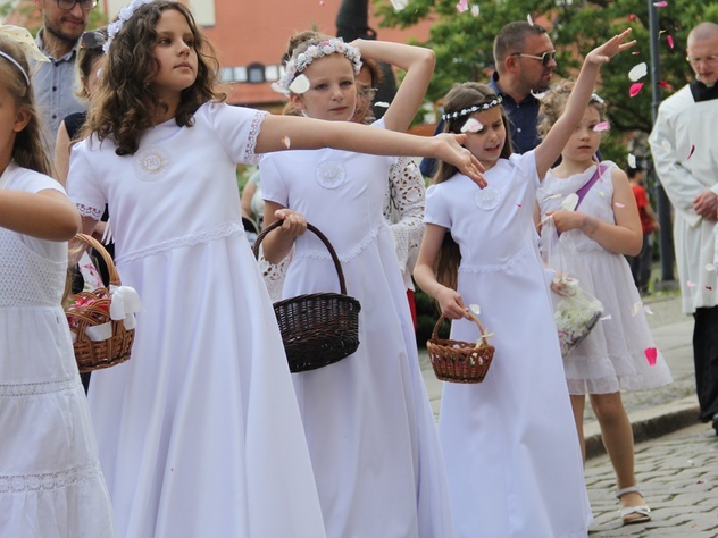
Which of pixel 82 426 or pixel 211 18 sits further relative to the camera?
pixel 211 18

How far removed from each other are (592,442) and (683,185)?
6.39ft

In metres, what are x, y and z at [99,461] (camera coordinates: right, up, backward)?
(-0.79, -0.59, -4.26)

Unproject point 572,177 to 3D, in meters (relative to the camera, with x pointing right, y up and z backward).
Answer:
(1.10, 0.47, -7.22)

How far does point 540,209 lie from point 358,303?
2286mm

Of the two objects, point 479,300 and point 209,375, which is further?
point 479,300

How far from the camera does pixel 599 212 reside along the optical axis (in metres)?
7.16

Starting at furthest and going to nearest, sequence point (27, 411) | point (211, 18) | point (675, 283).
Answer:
point (211, 18)
point (675, 283)
point (27, 411)

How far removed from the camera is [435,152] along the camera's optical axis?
4259 mm

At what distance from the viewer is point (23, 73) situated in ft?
12.8

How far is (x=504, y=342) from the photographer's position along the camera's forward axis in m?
6.23

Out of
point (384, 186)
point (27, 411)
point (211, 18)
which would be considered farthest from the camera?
point (211, 18)

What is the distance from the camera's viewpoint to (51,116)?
6249mm

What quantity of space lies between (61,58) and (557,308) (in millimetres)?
2617

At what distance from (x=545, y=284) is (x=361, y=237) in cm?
104

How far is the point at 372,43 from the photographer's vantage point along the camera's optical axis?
6.04 metres

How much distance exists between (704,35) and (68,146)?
5.34 meters

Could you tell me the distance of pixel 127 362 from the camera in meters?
4.70

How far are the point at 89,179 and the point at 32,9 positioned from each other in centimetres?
2607

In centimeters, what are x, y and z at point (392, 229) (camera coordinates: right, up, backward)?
(16, 18, -651)

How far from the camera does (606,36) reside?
991 inches

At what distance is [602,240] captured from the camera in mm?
7038

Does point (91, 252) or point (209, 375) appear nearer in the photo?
point (209, 375)
